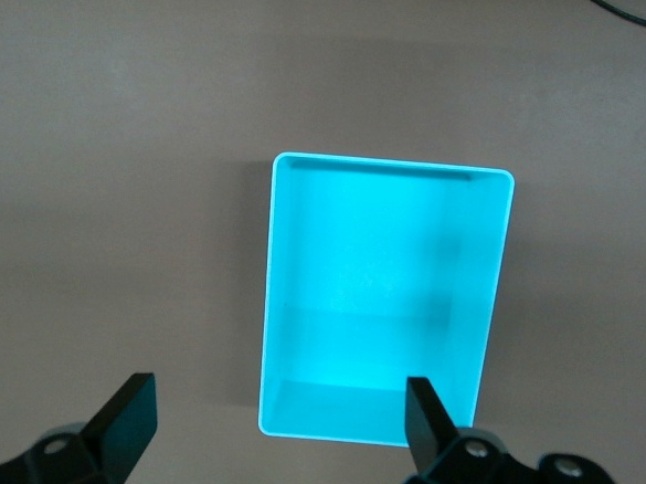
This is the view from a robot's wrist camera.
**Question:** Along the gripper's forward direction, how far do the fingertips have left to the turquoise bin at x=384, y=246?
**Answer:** ~37.3 cm

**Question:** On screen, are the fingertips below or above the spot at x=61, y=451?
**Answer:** above

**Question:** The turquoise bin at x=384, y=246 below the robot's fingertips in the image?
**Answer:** no

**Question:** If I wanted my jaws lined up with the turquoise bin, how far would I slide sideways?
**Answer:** right by 10.4 cm

